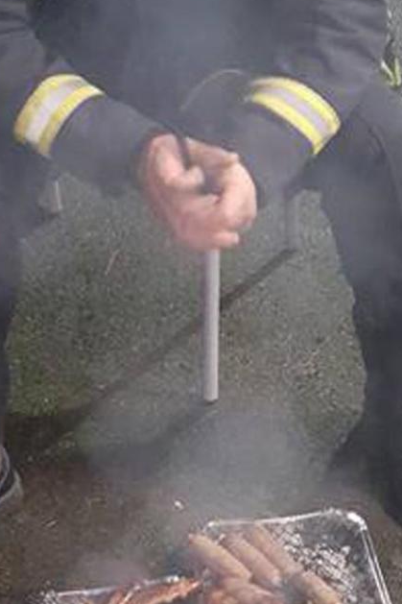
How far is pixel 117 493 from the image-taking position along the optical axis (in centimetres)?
289

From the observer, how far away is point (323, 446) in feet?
9.77

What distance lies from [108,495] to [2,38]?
1.00 meters

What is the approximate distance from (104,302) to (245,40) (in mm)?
938

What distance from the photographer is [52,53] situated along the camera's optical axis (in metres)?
2.55

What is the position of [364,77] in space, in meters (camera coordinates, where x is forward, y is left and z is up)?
(2.52, -0.30, 0.42)

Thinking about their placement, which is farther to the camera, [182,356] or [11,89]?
[182,356]

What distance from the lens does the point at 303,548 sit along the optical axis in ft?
8.78

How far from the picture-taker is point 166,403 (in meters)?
3.11

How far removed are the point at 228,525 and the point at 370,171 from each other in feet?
2.47

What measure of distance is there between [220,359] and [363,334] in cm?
54

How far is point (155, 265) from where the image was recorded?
3.53 metres

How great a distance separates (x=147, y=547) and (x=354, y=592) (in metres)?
0.44

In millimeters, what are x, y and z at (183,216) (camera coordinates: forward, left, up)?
(2419, 31, 153)

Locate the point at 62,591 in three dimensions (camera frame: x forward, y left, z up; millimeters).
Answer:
(2661, 270, -563)

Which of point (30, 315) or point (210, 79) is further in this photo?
point (30, 315)

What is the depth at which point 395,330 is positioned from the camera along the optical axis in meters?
2.69

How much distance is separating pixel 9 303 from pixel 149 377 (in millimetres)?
685

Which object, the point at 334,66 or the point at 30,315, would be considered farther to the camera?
the point at 30,315

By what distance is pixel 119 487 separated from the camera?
114 inches

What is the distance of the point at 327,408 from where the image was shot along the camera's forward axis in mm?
3077
